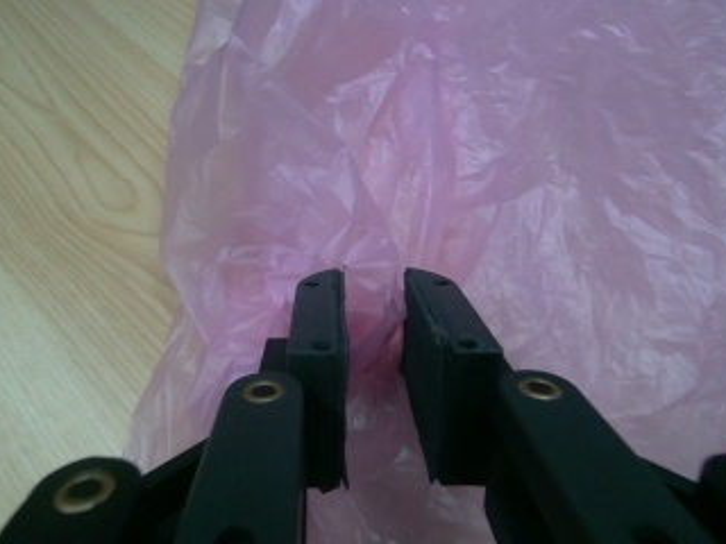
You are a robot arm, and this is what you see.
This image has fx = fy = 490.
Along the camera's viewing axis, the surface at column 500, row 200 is 0.120 metres out.
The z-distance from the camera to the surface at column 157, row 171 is 0.137 metres.
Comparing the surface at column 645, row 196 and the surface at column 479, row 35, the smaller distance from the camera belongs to the surface at column 645, row 196.
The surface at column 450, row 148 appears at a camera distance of 0.134 metres.
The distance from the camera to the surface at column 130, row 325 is 0.115 metres.
